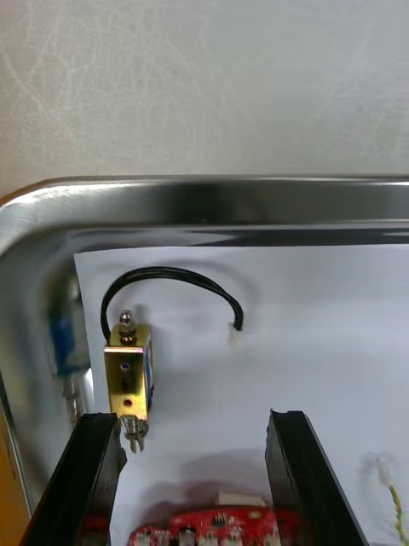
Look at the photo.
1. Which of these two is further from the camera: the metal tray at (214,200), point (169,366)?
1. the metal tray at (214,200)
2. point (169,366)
2
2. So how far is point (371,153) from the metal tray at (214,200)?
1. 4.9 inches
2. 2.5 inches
2
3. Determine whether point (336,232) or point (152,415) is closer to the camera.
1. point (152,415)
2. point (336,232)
2
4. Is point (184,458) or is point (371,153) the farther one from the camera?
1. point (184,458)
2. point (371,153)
1
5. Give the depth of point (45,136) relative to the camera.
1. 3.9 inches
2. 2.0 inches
1
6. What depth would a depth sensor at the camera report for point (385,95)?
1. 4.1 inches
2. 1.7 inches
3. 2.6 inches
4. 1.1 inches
1
